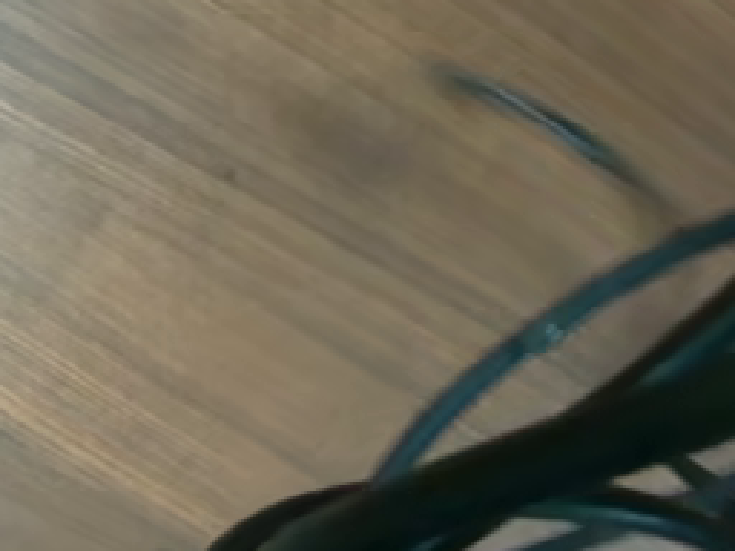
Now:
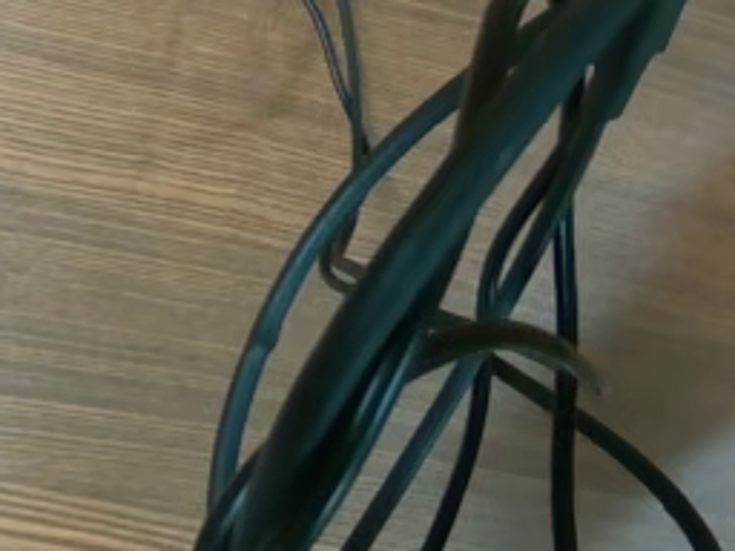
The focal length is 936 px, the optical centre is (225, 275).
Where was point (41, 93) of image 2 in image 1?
[259, 478]
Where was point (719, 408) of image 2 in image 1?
out of view
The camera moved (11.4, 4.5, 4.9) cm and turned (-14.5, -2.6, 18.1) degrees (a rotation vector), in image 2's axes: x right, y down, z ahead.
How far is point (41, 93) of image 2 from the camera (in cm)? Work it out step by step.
Match in image 1: (259, 478)
Lens distortion: small
Without the rotation = (259, 478) rotated by (14.5, 2.6, -18.1) degrees = (324, 215)
Shift in x = 324 - 41 = 283 px
Pixels from centre = 324 - 225 = 99 px
Depth = (focal length * move right - pixels from centre * move ahead) / shift = (936 * 11.4 - 99 * 4.9) / 283 = (10670.4 - 485.1) / 283 = 10185.3 / 283 = 36.0 cm
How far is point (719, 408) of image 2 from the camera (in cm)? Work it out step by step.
Match in image 1: out of view, so can't triangulate
Depth by eye ≈ 43.8 cm
